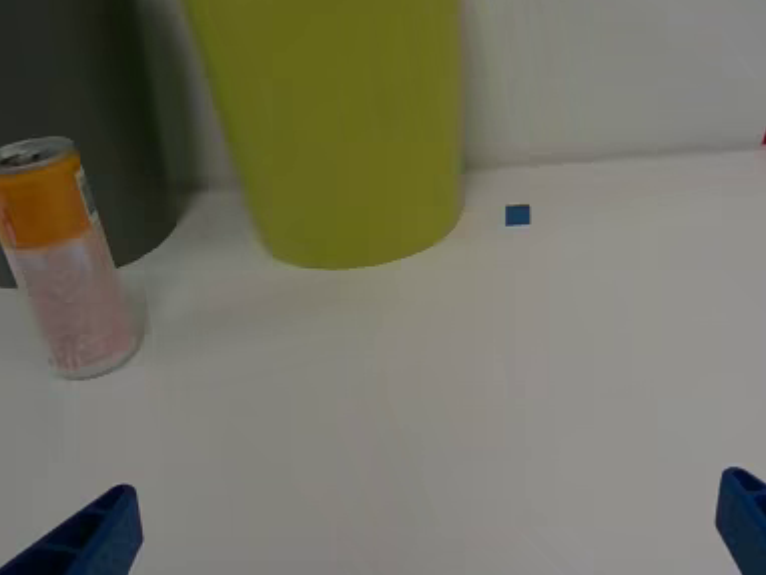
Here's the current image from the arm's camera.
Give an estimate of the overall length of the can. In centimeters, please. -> 14.0cm
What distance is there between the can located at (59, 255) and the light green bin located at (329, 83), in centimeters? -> 18.4cm
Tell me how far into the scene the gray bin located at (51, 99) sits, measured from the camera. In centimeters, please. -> 51.3cm
